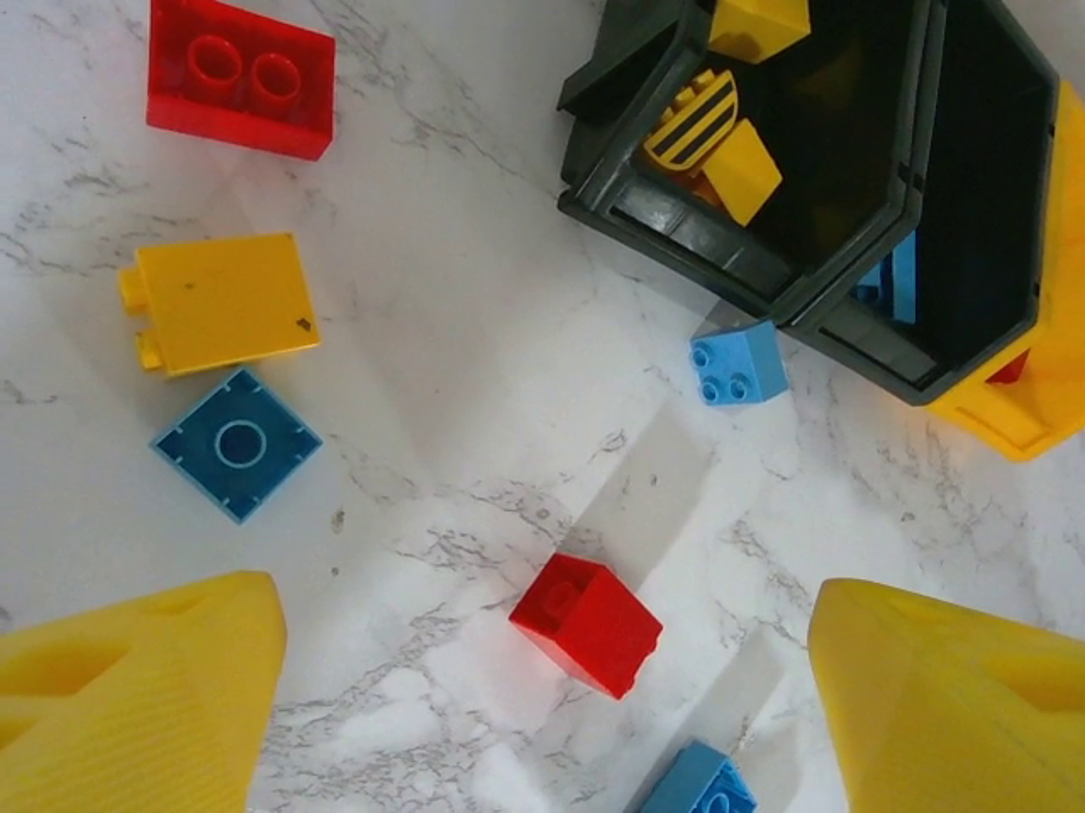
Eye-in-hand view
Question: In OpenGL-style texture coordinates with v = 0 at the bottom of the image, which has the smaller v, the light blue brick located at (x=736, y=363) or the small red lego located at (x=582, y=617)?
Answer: the small red lego

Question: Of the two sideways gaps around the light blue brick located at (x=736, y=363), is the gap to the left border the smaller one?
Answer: no

